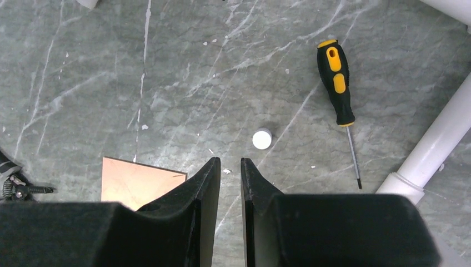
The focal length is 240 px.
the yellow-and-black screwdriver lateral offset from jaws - 92 millimetres to the right
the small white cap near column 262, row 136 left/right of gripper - Right
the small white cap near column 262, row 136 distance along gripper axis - 76 millimetres
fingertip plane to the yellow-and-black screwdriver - 110 millimetres
